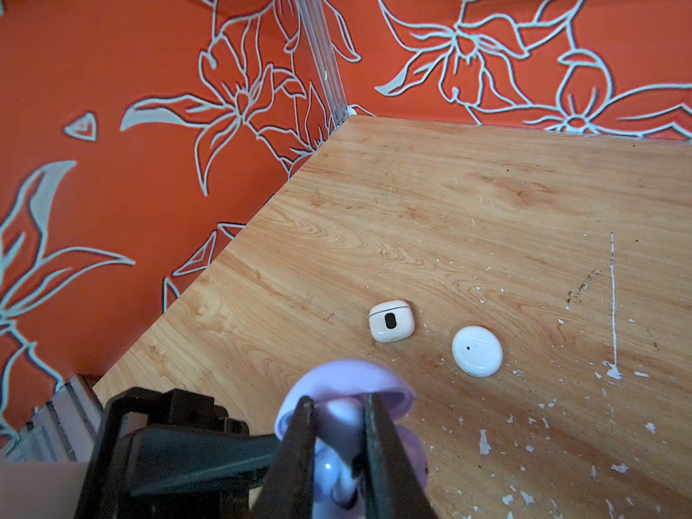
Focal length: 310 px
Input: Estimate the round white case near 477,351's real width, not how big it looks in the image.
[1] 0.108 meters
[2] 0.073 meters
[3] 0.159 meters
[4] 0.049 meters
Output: 4
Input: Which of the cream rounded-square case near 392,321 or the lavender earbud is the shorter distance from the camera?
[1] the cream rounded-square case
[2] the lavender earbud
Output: 2
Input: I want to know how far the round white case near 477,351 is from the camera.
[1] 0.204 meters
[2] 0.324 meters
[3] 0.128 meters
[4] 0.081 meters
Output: 2
